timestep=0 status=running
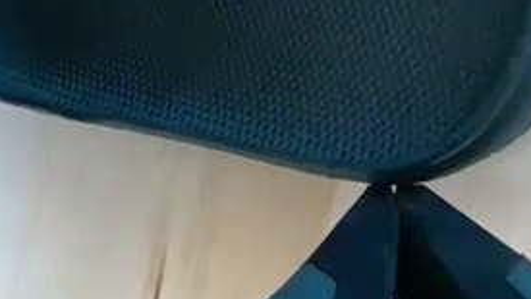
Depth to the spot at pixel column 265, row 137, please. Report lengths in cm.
12.3cm
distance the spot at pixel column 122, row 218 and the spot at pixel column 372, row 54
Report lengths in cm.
9.3cm
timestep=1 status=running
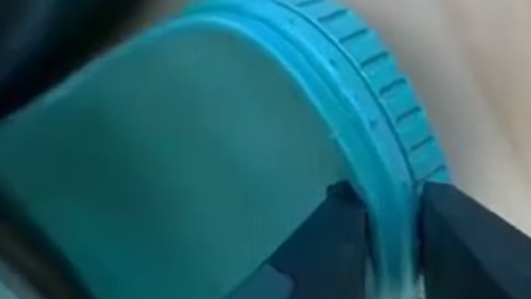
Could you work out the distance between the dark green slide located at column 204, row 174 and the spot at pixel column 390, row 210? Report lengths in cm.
4.6cm
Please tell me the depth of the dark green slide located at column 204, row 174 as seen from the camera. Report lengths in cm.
13.0cm
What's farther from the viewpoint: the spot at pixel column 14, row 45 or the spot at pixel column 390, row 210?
the spot at pixel column 14, row 45
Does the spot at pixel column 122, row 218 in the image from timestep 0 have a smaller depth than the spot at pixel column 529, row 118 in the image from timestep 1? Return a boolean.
false
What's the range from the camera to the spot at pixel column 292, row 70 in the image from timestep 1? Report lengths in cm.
10.4cm
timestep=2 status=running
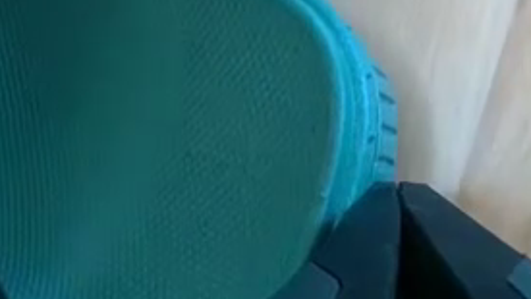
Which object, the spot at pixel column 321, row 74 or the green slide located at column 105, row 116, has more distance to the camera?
the green slide located at column 105, row 116
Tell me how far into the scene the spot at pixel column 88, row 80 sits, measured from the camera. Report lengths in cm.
14.3cm
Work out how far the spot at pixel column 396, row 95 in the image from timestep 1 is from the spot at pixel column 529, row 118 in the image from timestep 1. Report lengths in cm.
2.8cm
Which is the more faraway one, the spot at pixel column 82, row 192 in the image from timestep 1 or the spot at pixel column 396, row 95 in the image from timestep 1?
the spot at pixel column 82, row 192 in the image from timestep 1
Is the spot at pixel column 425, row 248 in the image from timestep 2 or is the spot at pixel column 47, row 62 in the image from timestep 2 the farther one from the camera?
the spot at pixel column 47, row 62 in the image from timestep 2
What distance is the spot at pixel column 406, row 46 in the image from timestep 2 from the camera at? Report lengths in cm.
12.7cm
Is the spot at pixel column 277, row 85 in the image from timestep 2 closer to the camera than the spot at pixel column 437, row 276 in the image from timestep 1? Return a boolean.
false
